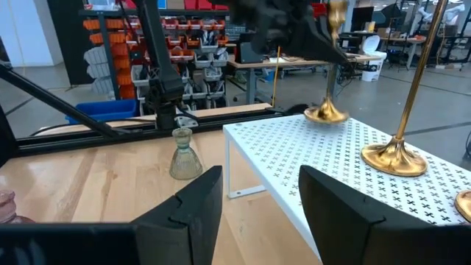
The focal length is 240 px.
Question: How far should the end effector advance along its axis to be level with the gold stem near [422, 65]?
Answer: approximately 0.148 m

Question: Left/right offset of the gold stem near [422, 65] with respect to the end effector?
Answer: right 0.175 m

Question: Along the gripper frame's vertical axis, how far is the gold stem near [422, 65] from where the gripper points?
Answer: up 0.036 m

